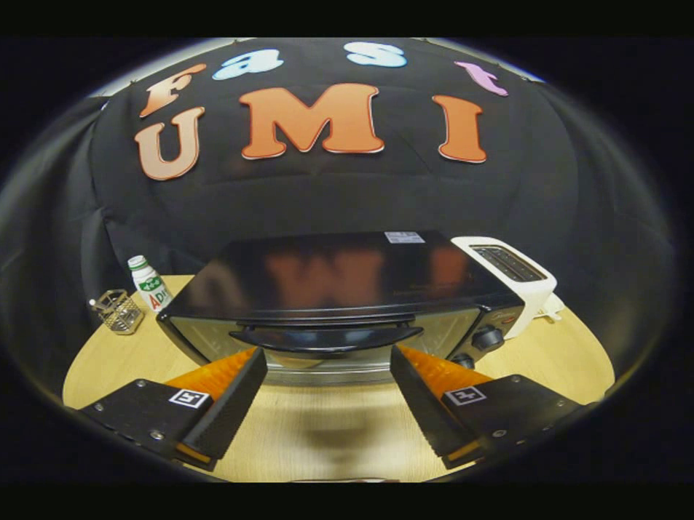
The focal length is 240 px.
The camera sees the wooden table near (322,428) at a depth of 225 millimetres.
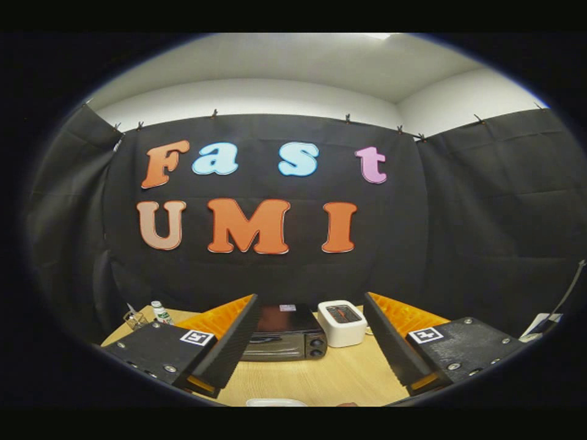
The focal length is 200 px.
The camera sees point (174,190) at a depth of 866 millimetres.
